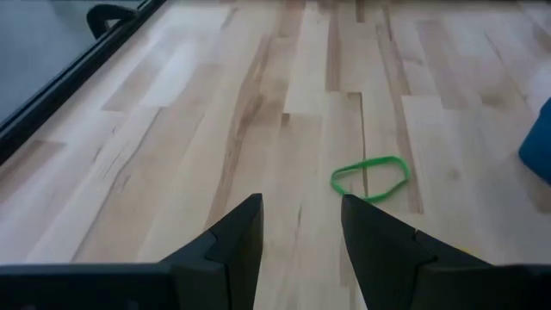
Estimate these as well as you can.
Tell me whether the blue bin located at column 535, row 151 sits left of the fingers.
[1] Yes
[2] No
2
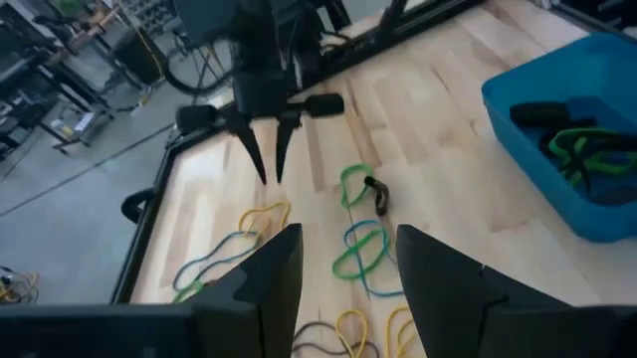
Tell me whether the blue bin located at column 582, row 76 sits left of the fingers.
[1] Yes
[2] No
2
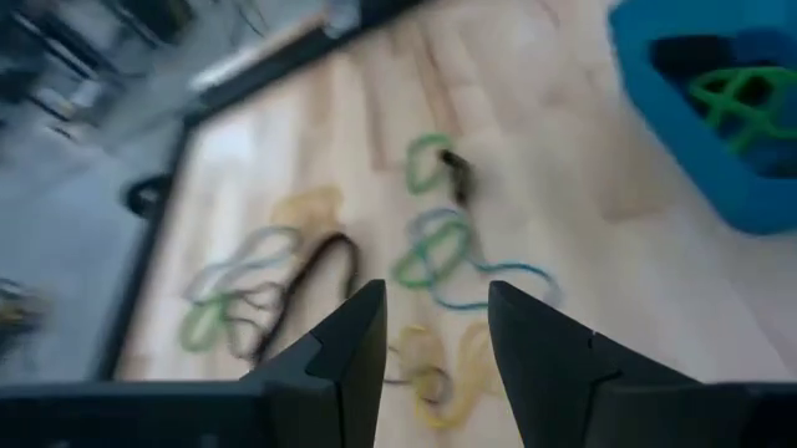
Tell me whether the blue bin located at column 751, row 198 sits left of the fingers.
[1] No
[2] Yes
1
